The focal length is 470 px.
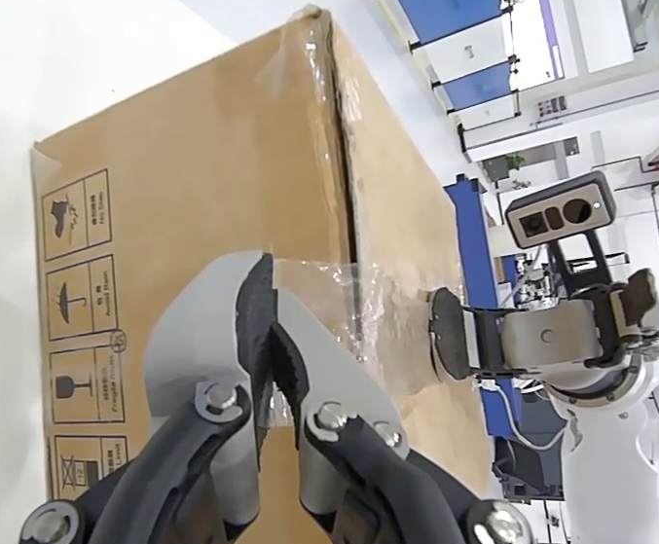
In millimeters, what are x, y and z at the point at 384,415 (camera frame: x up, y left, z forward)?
(-28, -11, 92)

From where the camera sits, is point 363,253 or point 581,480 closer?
point 363,253

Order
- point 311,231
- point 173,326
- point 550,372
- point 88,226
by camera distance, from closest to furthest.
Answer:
1. point 173,326
2. point 311,231
3. point 88,226
4. point 550,372

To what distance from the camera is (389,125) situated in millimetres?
203

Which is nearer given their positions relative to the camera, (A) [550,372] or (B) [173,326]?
(B) [173,326]

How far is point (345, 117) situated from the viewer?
0.529ft

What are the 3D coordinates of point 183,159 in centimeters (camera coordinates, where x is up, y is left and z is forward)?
(4.4, 5.7, 18.0)

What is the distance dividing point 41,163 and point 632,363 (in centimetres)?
39.7

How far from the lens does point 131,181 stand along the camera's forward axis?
0.189 m

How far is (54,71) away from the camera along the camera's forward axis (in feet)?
0.798

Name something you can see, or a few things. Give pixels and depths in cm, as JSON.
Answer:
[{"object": "box", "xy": [188, 160], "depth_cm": 17.9}, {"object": "tape", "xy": [343, 283], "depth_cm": 13.4}]

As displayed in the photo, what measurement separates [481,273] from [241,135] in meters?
1.065

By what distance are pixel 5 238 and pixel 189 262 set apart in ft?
0.333

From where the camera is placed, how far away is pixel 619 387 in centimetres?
34.5

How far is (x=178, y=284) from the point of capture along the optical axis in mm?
176

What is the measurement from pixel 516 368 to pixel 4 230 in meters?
0.307

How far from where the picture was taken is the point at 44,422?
0.659ft

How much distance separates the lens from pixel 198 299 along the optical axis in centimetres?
9.8
